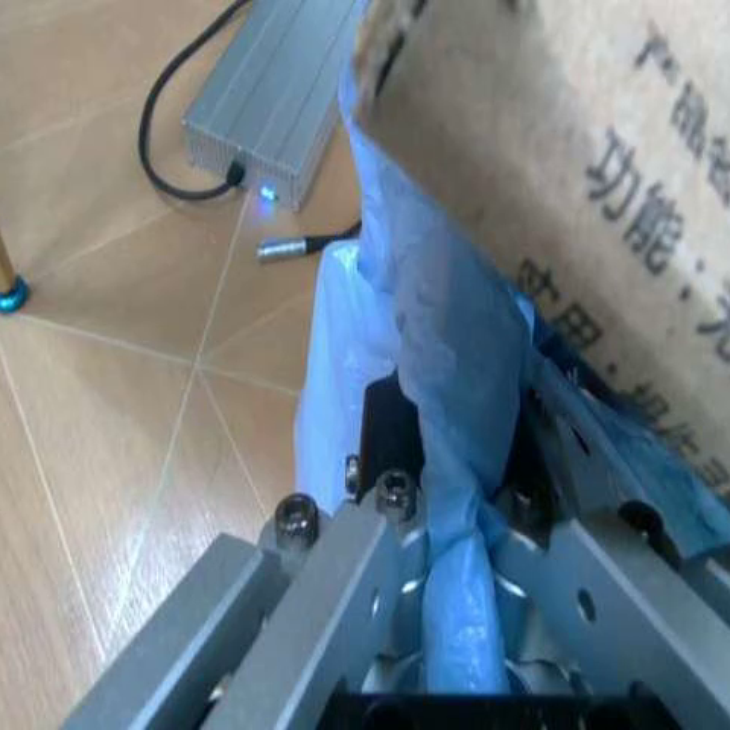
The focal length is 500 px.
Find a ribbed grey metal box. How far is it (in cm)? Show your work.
Position in the image: (265, 95)
Edge pixels: (216, 62), (338, 112)
Size in pixels = sqrt((338 - 216)**2 + (112 - 62)**2) = 132 px
Actual size ~ 14.1 cm
Distance = focal length * actual size / size in pixels = 500 * 14.1 / 132 = 53.4 cm
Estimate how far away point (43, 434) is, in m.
0.424
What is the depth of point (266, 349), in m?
0.487
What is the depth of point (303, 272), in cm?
52.4
